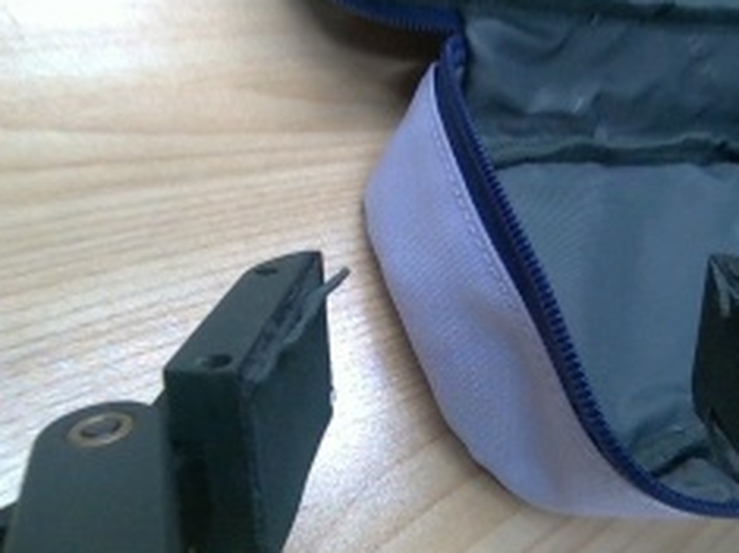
Camera-to-surface at x=246, y=300 range in centimeters? Reply in plain English.
I'd estimate 9.4 centimeters.

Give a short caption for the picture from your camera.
Gripper over an open zippered pouch

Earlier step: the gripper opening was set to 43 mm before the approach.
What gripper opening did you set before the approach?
43 mm

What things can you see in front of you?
Open zippered pouch, wood-grain surface, gripper fingers

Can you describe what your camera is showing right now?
An open, empty-looking light purple fabric case with a dark grey lining and a blue zipper sits on a light wood-grain surface, with my dark gripper fingers at the left and right.

